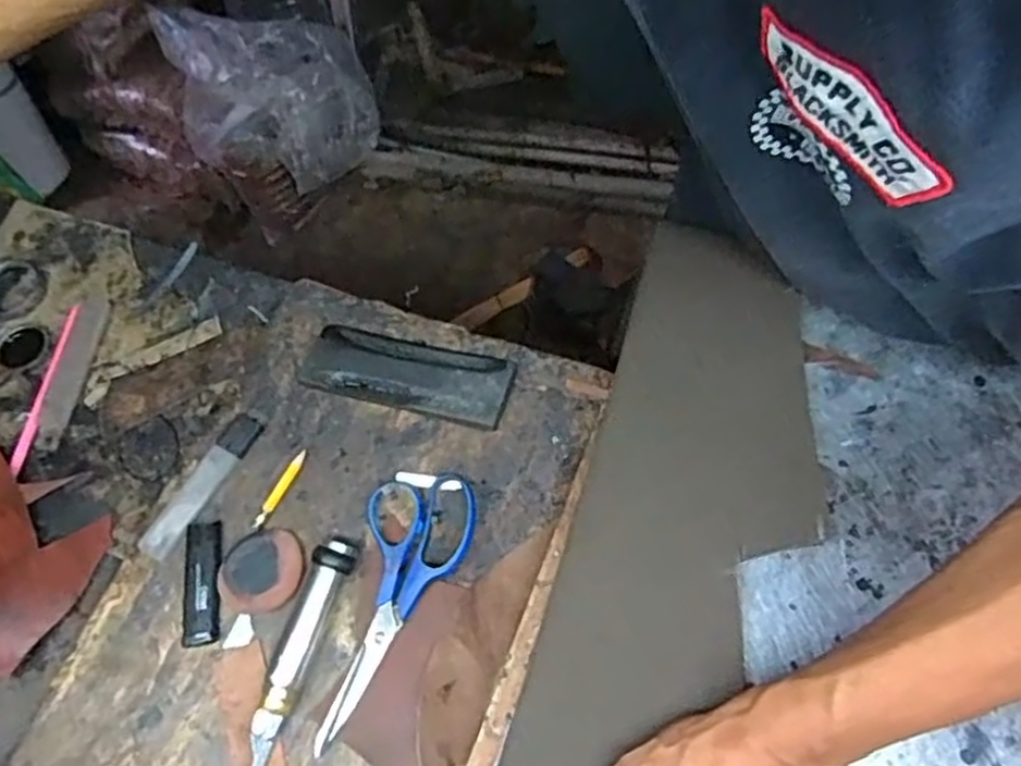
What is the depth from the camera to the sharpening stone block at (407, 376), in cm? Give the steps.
Edge pixels: (305, 356), (507, 399)
Physical span parallel to the image plane ≈ 15.1 cm
Span in pixels = √((507 - 305)² + (399 - 356)²) = 207 px
Focal length ≈ 750 px
Depth = focal length × physical span / span in pixels = 750 × 15.1 / 207 = 54.7 cm
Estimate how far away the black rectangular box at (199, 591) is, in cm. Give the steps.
Edge pixels: (204, 523), (200, 646)
Physical span parallel to the image plane ≈ 8.2 cm
Span in pixels = √((204 - 200)² + (646 - 523)²) = 123 px
Depth = focal length × physical span / span in pixels = 750 × 8.2 / 123 = 50.0 cm
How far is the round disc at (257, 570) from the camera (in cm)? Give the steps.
Edge pixels: (219, 570), (306, 570)
Physical span parallel to the image plane ≈ 5.7 cm
Span in pixels = 306 - 219 = 87 px
Depth = focal length × physical span / span in pixels = 750 × 5.7 / 87 = 49.1 cm
